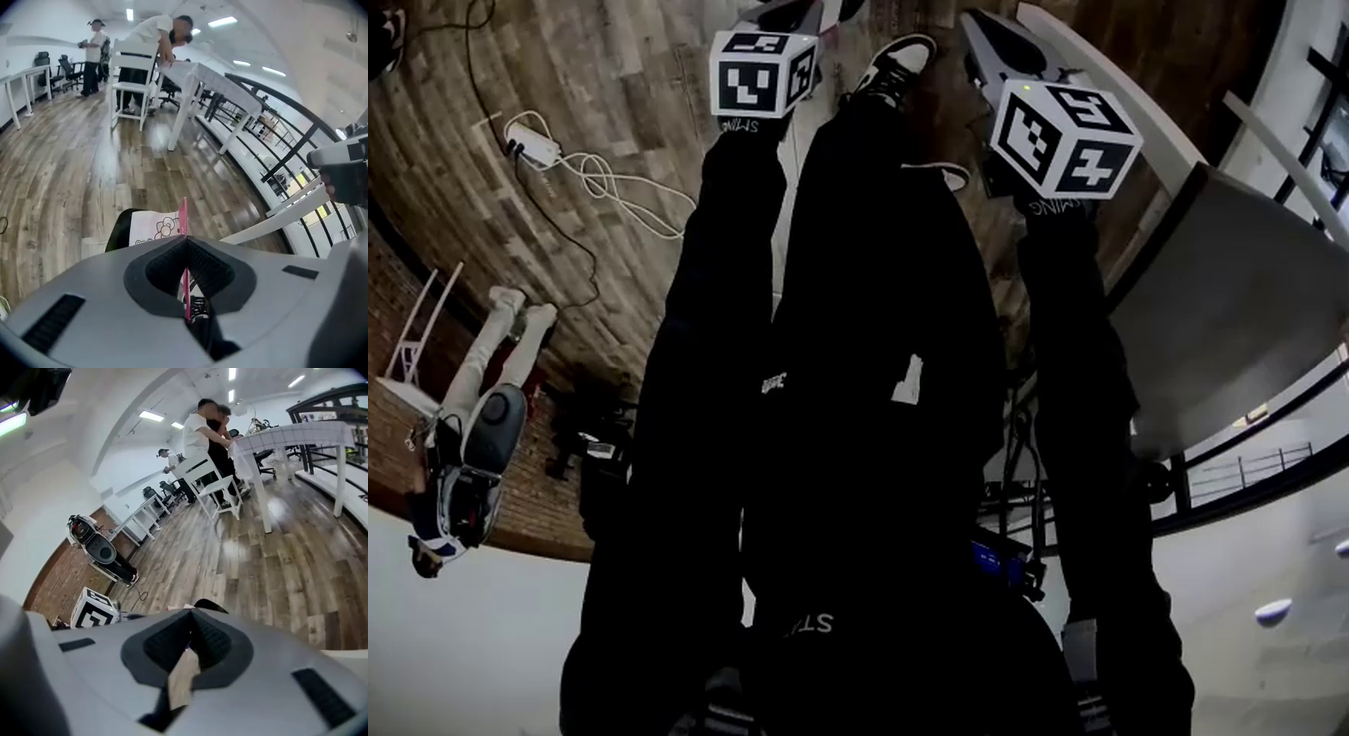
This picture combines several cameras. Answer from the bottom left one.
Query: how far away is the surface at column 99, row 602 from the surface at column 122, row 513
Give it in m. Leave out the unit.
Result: 3.08
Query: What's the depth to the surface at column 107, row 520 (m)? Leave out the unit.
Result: 2.44
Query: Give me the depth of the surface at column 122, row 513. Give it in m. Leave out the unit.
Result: 2.61
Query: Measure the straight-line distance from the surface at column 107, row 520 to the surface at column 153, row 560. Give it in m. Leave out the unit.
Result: 1.82
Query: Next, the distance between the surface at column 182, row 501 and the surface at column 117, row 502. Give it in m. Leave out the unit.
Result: 2.17
